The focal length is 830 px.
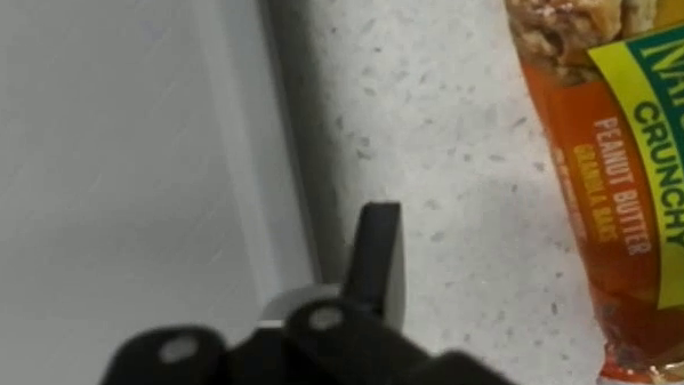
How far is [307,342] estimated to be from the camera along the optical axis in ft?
0.361

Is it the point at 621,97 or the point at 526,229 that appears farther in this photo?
the point at 526,229

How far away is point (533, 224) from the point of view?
0.215 meters

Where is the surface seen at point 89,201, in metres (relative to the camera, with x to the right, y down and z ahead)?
(-0.063, 0.002, 0.227)

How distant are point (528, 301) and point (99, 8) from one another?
13.1 cm

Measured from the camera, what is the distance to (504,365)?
9.20 inches

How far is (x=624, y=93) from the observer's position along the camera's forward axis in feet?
0.564

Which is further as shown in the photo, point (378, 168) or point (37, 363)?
point (37, 363)

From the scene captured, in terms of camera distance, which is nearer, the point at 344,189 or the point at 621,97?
the point at 621,97

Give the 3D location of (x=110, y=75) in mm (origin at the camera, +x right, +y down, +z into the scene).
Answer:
(-55, -29, 212)

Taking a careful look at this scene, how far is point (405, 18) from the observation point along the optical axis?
0.649 ft

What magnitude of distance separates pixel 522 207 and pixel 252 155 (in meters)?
0.070

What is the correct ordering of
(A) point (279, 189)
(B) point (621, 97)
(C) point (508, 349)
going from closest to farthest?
(B) point (621, 97), (A) point (279, 189), (C) point (508, 349)

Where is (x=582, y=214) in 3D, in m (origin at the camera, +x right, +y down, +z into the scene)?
(0.056, 0.005, 0.188)

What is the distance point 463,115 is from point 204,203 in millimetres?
70

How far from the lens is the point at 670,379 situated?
205mm

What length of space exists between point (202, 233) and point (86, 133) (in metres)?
0.038

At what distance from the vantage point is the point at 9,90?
21.7cm

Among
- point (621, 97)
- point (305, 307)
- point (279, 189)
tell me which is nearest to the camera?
point (305, 307)

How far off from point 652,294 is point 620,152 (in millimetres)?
37

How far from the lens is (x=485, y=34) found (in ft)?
0.645

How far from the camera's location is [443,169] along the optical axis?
21.3 centimetres

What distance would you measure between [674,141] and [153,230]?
133 millimetres
